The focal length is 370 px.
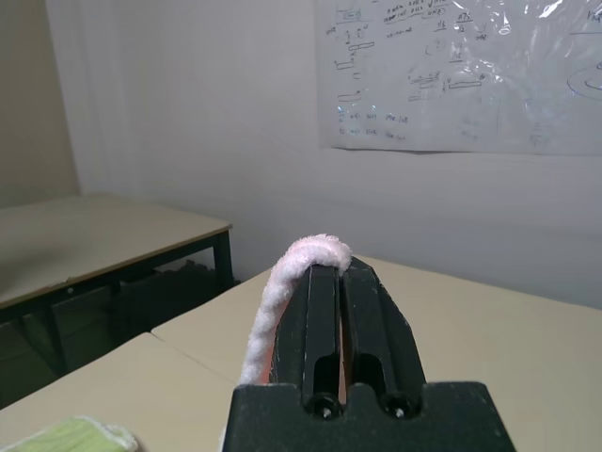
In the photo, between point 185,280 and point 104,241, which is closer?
point 104,241

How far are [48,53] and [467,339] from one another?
246.1 centimetres

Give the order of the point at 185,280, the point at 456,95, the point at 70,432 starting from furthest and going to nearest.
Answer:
the point at 185,280 → the point at 456,95 → the point at 70,432

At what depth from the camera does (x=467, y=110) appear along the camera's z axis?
1.046 m

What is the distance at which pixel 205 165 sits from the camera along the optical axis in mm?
1775

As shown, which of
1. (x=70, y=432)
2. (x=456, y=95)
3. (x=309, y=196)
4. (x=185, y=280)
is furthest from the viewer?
(x=185, y=280)

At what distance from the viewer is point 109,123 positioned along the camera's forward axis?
2.149m

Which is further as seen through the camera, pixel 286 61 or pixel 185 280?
pixel 185 280

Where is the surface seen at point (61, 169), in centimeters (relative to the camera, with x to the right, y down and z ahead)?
(-139.9, -34.9, 219.8)

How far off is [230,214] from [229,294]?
932 mm

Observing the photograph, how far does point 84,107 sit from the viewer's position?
6.977 feet

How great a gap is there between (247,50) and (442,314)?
121.0 cm

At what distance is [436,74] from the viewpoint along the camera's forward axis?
1068 millimetres

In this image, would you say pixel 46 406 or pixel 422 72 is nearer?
pixel 46 406

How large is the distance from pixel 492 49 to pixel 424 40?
18.7cm

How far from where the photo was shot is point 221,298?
851mm

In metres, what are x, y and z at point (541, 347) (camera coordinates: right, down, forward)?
(0.435, 0.210, 0.647)

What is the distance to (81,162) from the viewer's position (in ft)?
7.245

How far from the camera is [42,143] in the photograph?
209.1cm

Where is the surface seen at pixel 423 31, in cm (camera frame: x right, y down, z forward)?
(37.1, -56.7, 105.6)

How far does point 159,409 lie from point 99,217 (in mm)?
1207

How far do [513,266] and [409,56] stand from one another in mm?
697

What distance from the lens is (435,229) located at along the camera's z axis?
1.195m
